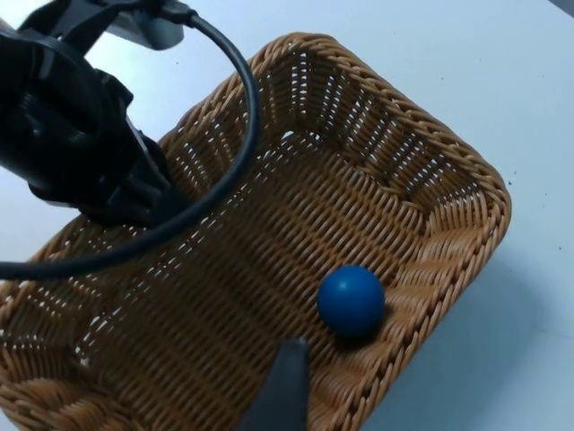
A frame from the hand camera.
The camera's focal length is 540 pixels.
Teleop here, how wide is the blue ball at pixel (x=352, y=292) so I can set the jaws? (in centimetres) Around 4.2cm.
Straight-line distance, the blue ball at pixel (x=352, y=292) to the wicker at pixel (x=162, y=341)? (in centimetres) Around 12.9cm.
